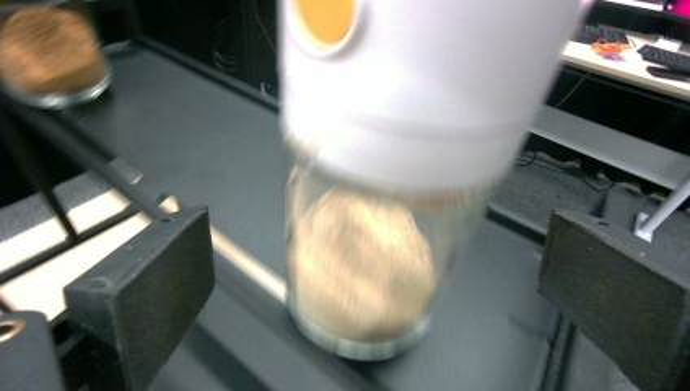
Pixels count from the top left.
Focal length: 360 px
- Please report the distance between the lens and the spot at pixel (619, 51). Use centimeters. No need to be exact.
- approx. 120 cm
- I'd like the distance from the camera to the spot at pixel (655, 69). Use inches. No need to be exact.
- approx. 43 in
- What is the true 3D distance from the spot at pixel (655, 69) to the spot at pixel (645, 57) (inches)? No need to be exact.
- approx. 3 in
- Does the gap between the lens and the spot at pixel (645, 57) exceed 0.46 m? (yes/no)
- yes
